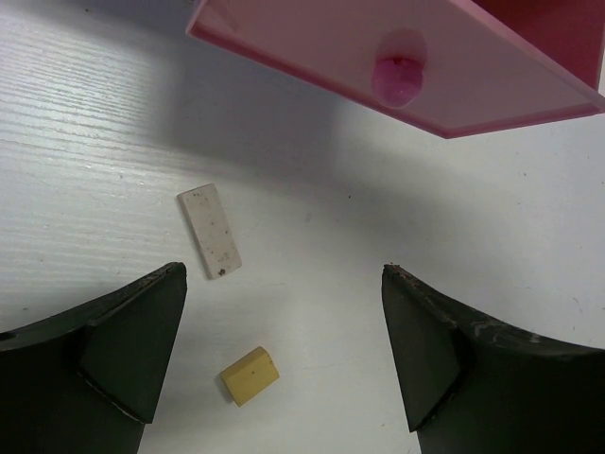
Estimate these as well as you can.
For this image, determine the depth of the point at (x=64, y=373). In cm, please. 7.3
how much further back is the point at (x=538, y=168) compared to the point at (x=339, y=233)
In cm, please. 13.2
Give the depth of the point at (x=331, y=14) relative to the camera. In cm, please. 11.4
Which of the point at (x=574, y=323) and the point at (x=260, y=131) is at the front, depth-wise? point at (x=260, y=131)
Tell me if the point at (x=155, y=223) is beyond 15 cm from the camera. yes
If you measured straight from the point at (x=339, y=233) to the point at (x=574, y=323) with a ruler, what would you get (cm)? 39.5
